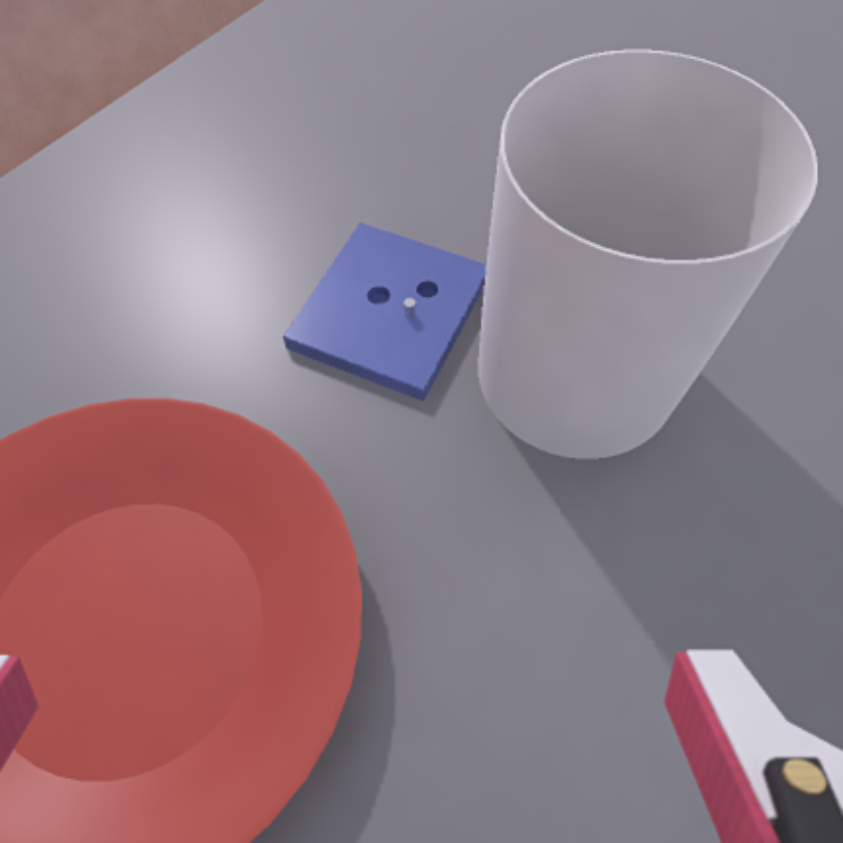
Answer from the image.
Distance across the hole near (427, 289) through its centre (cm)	1.1 centimetres
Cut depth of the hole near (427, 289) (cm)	0.6 centimetres
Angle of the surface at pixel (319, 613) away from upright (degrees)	59 degrees
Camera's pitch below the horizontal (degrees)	60 degrees
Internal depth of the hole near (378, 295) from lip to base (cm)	0.6 centimetres
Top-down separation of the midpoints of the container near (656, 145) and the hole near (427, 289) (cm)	8.3 centimetres
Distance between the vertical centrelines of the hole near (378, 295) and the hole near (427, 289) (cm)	2.4 centimetres
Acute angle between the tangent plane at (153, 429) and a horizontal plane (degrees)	31 degrees
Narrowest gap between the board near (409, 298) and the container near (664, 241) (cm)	1.2 centimetres
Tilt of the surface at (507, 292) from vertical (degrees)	1 degree
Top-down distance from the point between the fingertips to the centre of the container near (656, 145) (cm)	18.8 centimetres
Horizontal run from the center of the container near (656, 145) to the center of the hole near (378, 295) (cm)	10.3 centimetres
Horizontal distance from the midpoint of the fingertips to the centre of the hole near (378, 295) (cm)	20.7 centimetres
